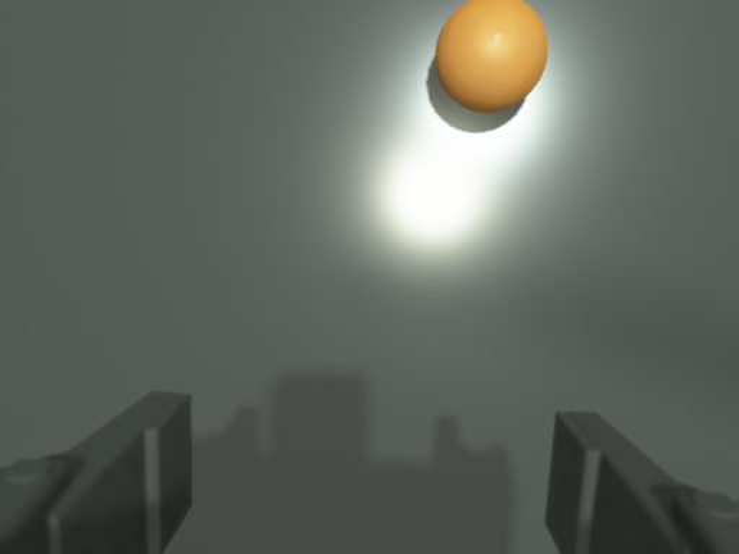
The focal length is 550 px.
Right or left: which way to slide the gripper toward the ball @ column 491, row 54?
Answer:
Right
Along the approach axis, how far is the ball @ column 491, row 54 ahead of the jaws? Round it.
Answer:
10 cm
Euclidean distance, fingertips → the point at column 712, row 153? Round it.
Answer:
19 cm
